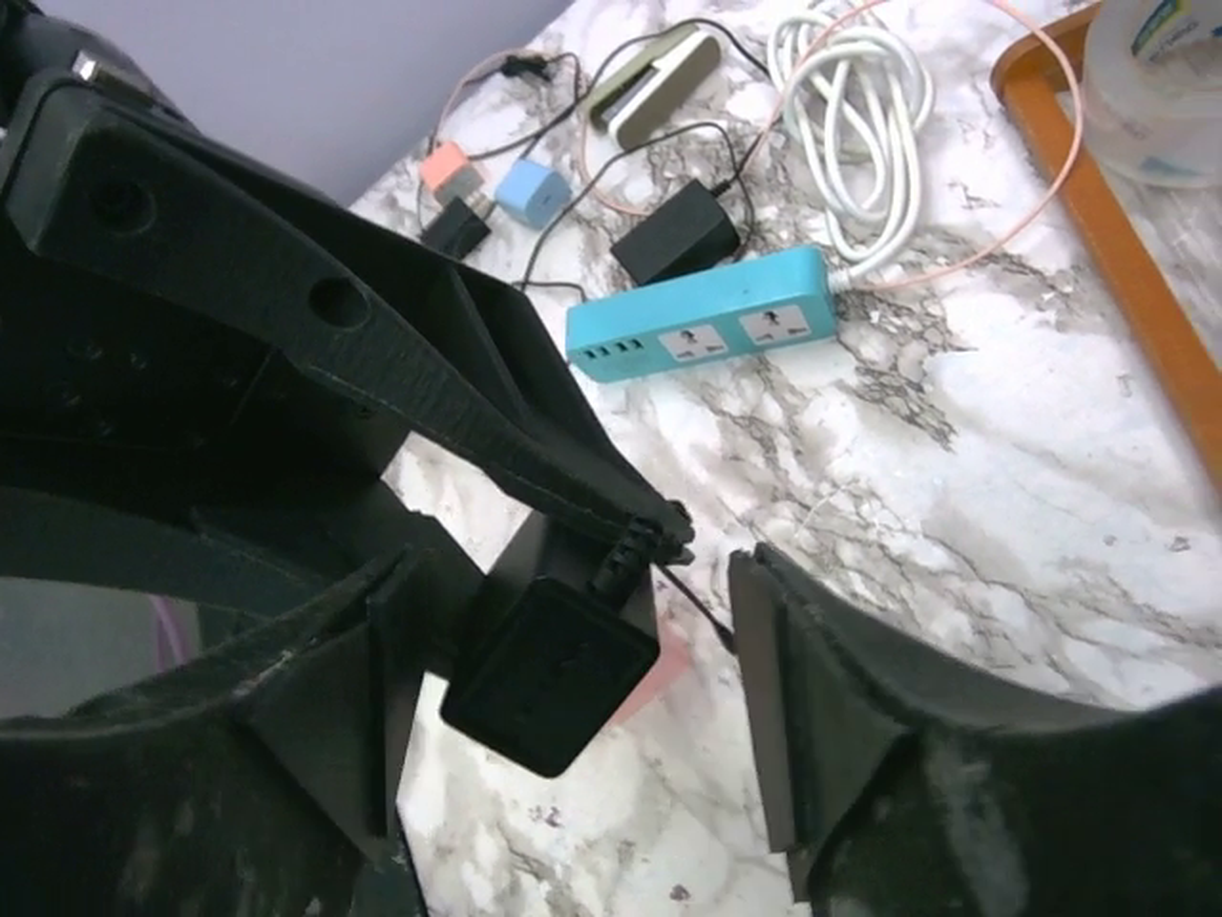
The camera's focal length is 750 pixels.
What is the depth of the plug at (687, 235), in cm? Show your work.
True size ≈ 7.1 cm
Edge pixels: (633, 280), (722, 208)
Apparent size = √((722 - 633)² + (280 - 208)²) = 114 px
Depth = focal length · true size / apparent size = 750 · 7.1 / 114 = 46.7 cm
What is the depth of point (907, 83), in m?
0.44
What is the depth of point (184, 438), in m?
0.15
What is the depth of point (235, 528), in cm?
14.4
